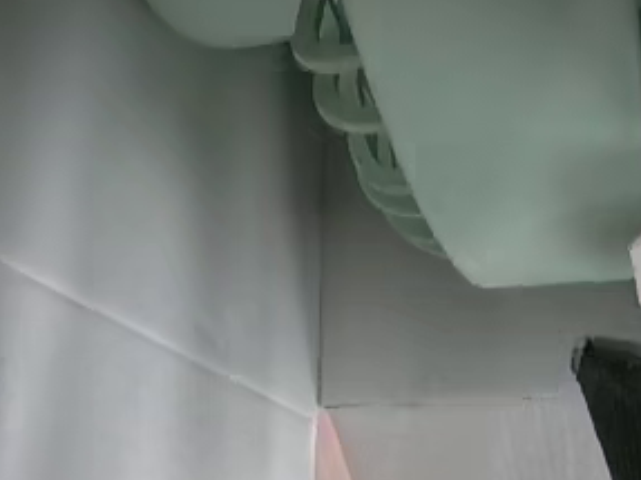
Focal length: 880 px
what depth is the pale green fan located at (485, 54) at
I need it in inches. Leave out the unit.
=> 3
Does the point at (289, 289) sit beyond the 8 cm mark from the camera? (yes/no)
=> yes
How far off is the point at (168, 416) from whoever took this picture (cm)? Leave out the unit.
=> 13
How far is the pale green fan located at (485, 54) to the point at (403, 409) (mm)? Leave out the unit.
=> 115
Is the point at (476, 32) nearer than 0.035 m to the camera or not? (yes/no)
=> no
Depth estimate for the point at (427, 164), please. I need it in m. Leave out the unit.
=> 0.09
